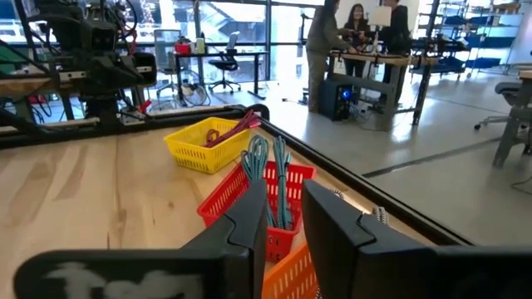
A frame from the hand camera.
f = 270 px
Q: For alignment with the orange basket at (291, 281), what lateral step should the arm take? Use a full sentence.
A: The lateral offset of the orange basket at (291, 281) from the gripper fingertips is 1.2 centimeters right.
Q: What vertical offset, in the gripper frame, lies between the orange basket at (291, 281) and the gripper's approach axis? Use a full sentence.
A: Viewed through the wrist-mounted camera, the orange basket at (291, 281) is displaced vertically from the gripper's boresight by 13.0 centimeters down.
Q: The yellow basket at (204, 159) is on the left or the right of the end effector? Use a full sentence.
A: From the hand's current position, the yellow basket at (204, 159) is to the left.
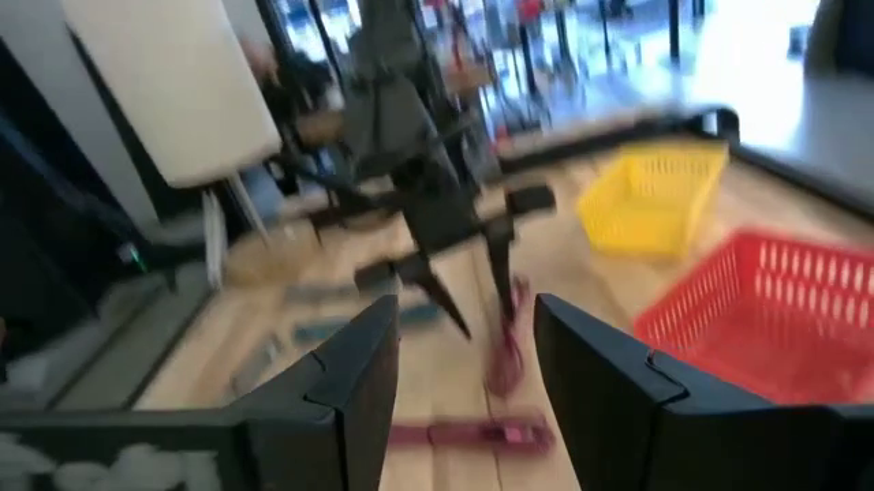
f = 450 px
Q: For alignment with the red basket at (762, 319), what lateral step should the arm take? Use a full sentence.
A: The lateral offset of the red basket at (762, 319) from the gripper fingertips is 23.5 centimeters right.
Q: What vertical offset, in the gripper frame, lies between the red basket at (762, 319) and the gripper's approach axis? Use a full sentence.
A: Viewed through the wrist-mounted camera, the red basket at (762, 319) is displaced vertically from the gripper's boresight by 11.4 centimeters down.
